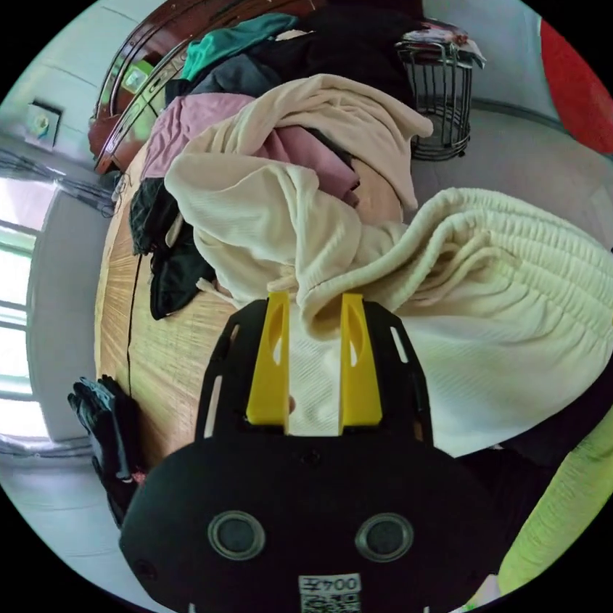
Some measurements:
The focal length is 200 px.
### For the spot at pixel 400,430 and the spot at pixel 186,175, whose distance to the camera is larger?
The spot at pixel 186,175.

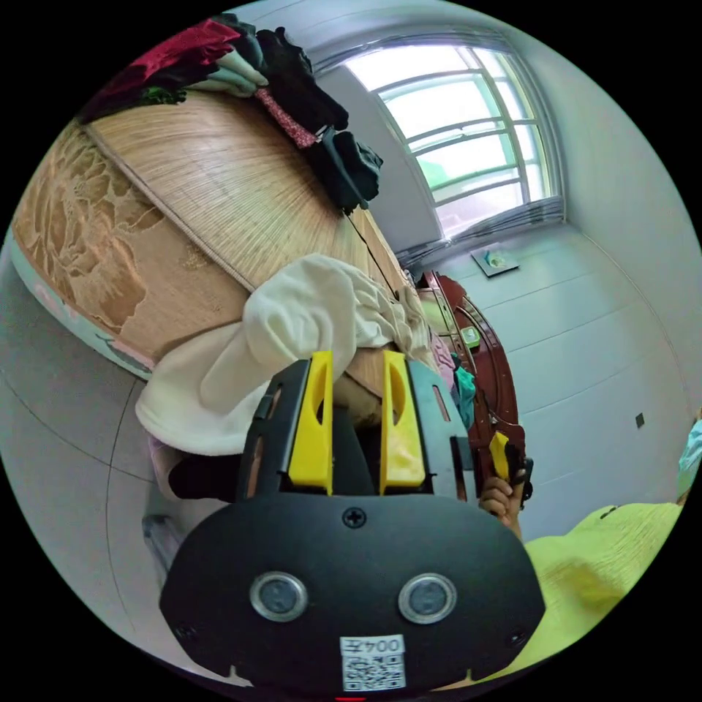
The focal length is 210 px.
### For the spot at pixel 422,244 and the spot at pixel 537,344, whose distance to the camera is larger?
The spot at pixel 422,244.

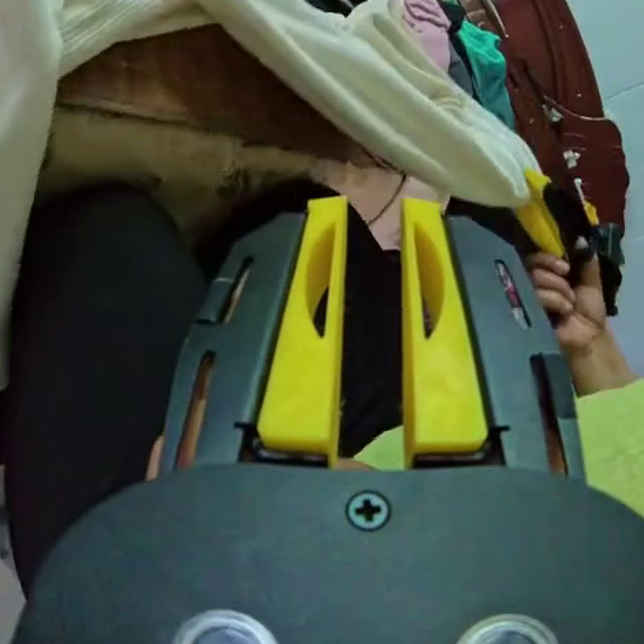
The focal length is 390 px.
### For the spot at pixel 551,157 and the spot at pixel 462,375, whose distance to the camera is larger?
The spot at pixel 551,157.

